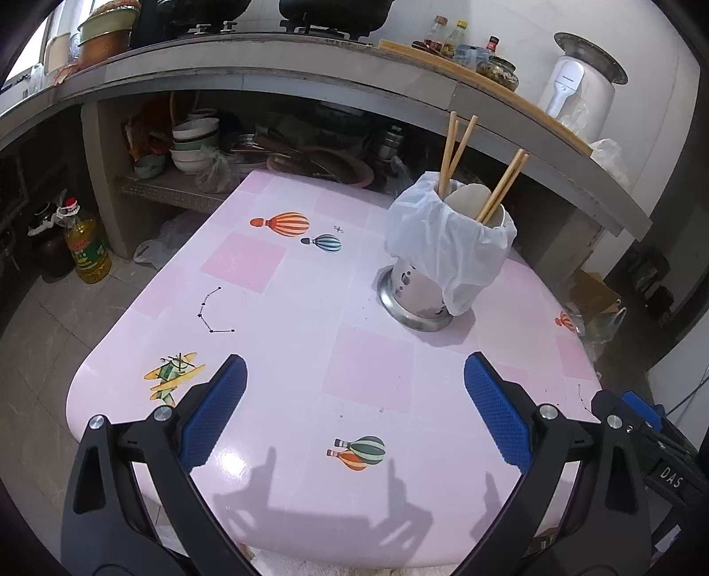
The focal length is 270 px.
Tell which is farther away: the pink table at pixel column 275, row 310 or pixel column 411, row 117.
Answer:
Pixel column 411, row 117, by depth.
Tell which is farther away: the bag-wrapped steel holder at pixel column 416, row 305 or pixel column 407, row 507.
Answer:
The bag-wrapped steel holder at pixel column 416, row 305, by depth.
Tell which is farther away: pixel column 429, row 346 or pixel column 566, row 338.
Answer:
Pixel column 566, row 338, by depth.
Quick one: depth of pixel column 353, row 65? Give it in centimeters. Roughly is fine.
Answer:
Somewhere near 32cm.
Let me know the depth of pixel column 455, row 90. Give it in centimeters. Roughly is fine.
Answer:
It's about 32cm away.
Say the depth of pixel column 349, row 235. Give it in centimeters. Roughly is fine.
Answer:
45cm from the camera.
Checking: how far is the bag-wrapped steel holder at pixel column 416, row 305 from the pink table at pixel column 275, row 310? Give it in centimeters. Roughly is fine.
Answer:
Around 17cm.
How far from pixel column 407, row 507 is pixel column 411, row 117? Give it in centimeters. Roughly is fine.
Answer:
I get 55cm.
